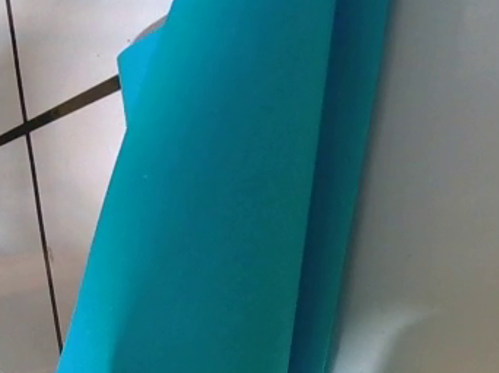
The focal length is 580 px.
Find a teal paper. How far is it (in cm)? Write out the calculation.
Position in the image: (199, 283)
Endpoints: (114, 174), (348, 220)
Apparent size = sqrt((348 - 114)^2 + (220 - 174)^2) = 238 px
Actual size ≈ 3.8 cm
Distance = focal length * actual size / apparent size = 580 * 3.8 / 238 = 9.3 cm
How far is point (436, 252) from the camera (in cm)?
8.5
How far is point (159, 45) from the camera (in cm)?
8.9
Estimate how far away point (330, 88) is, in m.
0.089
